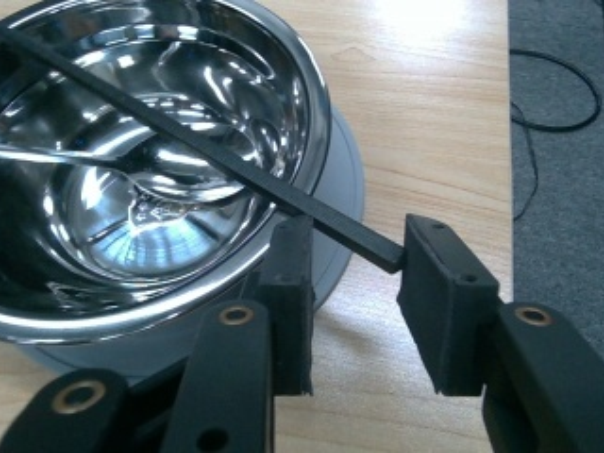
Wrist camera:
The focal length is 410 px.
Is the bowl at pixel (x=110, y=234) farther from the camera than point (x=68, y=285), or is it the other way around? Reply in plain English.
Of the bowl at pixel (x=110, y=234) and point (x=68, y=285), the one with the larger depth is the bowl at pixel (x=110, y=234).
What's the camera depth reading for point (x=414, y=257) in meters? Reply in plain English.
The distance between the camera and point (x=414, y=257) comes out to 0.091 metres.
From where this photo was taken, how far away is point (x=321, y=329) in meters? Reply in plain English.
Along the camera's viewing axis, point (x=321, y=329) is 0.149 metres out.
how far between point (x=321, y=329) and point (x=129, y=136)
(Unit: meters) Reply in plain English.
Going straight from point (x=321, y=329) to point (x=129, y=136) covers 0.109 metres.
